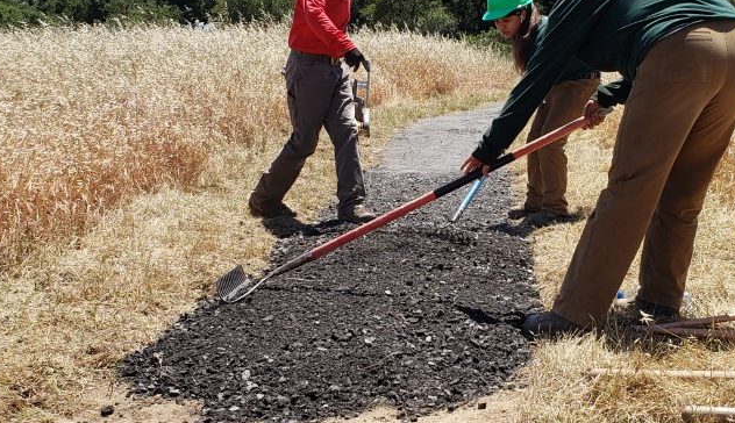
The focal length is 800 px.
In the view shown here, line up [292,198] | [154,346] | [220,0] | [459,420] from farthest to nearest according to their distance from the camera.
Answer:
[220,0], [292,198], [154,346], [459,420]

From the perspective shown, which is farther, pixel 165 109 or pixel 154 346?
pixel 165 109

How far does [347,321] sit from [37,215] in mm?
2079

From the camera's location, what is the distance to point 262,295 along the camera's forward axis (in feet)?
14.6

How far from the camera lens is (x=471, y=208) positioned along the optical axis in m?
6.72

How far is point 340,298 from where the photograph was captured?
435 cm

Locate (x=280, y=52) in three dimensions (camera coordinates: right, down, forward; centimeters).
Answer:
(-122, -228, 1168)

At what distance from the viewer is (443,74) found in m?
16.3

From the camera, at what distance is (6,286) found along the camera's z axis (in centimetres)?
427

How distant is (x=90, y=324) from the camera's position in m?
4.01

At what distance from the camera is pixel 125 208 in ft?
18.5

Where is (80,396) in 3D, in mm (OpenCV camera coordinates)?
(-1151, 750, 3465)

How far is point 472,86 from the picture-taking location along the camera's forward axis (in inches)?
685

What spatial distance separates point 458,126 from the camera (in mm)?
12021

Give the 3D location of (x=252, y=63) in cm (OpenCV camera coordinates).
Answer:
(-146, -192, 1058)

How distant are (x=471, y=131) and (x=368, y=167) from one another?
310 cm

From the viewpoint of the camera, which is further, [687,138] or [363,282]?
[363,282]

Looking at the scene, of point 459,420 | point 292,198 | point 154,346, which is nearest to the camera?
point 459,420

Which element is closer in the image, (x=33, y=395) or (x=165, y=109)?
(x=33, y=395)

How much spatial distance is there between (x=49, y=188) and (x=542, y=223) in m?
3.35

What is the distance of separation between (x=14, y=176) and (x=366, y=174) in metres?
3.97

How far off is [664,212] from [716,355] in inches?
29.5

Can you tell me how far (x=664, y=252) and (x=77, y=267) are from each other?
305 centimetres
